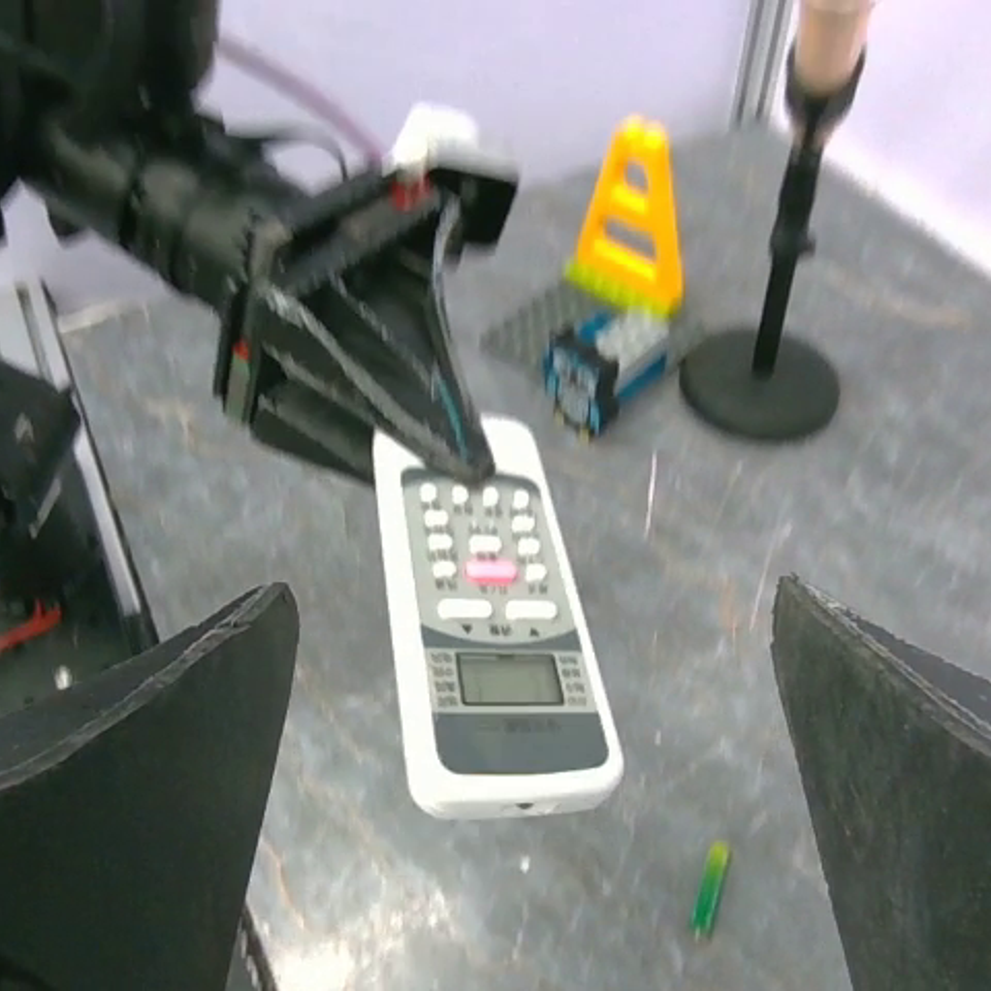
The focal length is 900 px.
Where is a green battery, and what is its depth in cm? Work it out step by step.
Location: (707, 909)
Endpoints: (699, 938), (722, 844)
Apparent size = √((722 - 699)² + (938 - 844)²) = 97 px
Physical size ≈ 4.4 cm
Depth = focal length · physical size / apparent size = 900 · 4.4 / 97 = 40.8 cm
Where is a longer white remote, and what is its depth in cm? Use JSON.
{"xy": [504, 717], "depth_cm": 22.3}
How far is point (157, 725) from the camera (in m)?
0.094
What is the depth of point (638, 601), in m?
0.535
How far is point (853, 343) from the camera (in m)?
0.693
